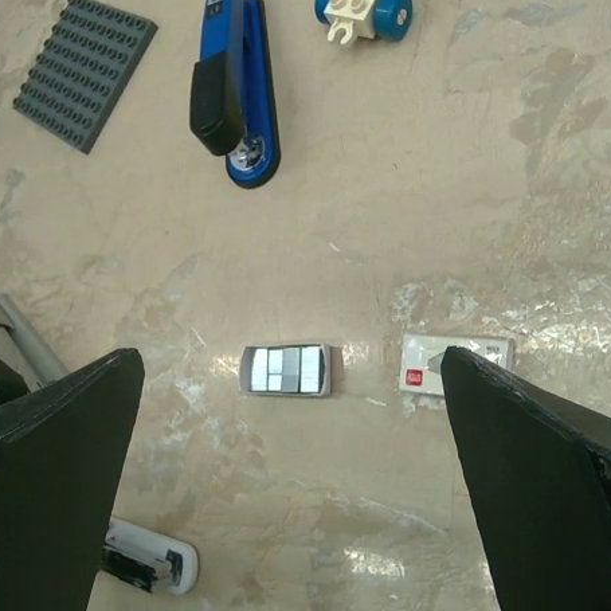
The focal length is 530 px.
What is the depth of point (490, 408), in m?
0.113
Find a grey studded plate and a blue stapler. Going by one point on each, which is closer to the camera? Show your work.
Grey studded plate: at (93, 50), depth ≈ 47.4 cm
Blue stapler: at (234, 113), depth ≈ 32.7 cm
Comparison: 32.7 < 47.4
Answer: blue stapler
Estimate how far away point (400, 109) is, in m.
0.330
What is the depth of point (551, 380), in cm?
26.3
